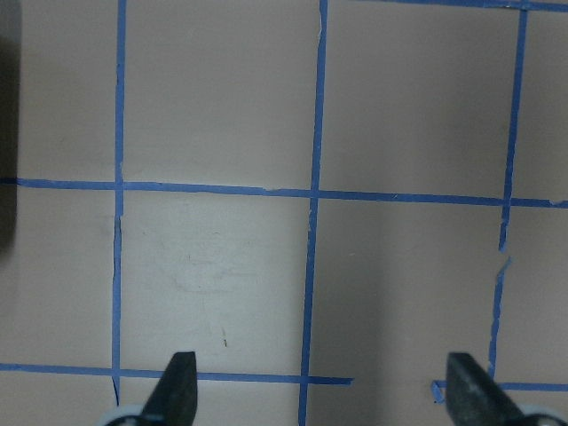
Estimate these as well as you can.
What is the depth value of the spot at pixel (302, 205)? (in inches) The estimated depth of the spot at pixel (302, 205) from the camera is 20.3 inches.
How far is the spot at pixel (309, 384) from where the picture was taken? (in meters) The camera sees the spot at pixel (309, 384) at a depth of 0.534 meters.
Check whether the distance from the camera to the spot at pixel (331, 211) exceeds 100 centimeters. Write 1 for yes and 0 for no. 0
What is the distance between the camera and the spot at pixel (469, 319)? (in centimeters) The spot at pixel (469, 319) is at a depth of 53.0 centimeters.
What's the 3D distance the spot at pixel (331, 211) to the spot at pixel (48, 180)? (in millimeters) The 3D distance between the spot at pixel (331, 211) and the spot at pixel (48, 180) comes to 353 millimeters.
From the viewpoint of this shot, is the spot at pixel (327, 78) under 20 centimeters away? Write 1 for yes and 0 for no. 0
